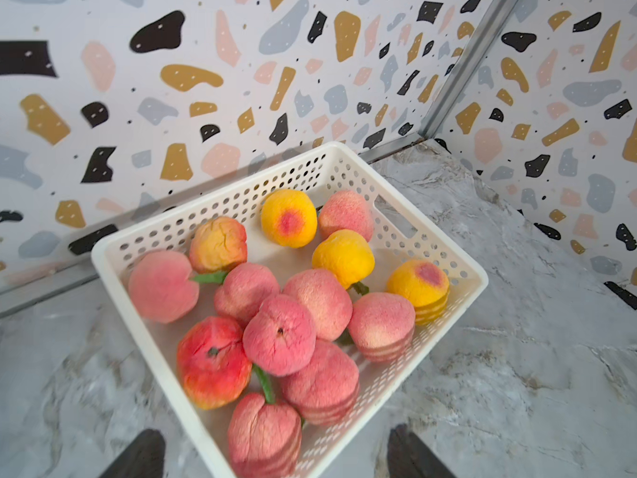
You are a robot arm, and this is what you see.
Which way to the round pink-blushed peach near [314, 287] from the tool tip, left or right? right
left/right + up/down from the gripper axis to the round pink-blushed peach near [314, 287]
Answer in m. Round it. right by 0.04 and down by 0.07
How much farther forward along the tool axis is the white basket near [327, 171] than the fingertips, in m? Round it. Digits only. 0.40
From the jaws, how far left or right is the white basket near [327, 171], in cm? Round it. right by 7
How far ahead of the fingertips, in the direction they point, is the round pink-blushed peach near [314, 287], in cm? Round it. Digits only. 21
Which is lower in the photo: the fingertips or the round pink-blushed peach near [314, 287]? the fingertips
